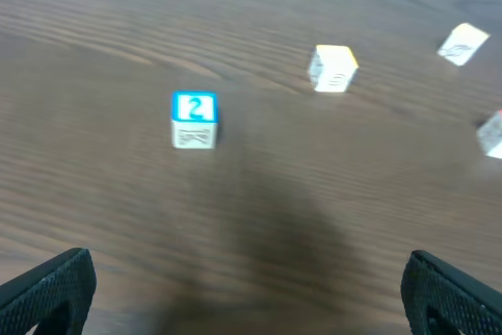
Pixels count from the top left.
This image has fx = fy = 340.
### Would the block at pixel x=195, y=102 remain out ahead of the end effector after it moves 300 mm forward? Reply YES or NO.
NO

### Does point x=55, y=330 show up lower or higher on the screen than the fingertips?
lower

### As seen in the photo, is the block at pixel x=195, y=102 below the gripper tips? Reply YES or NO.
NO

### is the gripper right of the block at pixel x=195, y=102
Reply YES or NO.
YES

